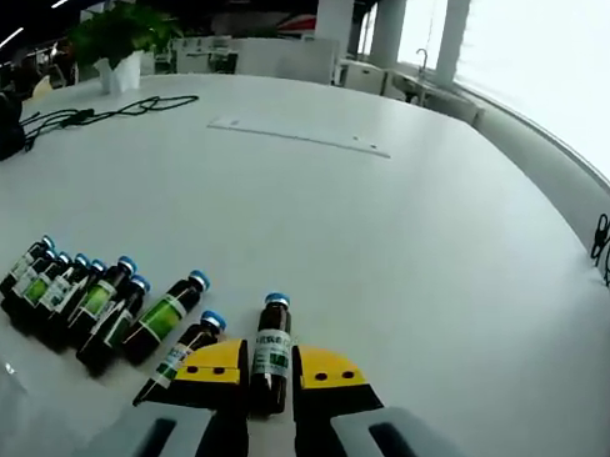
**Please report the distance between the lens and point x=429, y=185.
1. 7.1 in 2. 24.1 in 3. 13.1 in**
3

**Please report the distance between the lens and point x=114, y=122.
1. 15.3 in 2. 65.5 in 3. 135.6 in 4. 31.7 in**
1

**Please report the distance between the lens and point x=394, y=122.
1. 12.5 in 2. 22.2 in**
2

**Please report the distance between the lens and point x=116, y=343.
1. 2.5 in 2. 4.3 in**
2

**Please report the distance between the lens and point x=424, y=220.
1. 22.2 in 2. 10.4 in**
2

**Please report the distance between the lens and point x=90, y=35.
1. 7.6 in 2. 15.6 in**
2

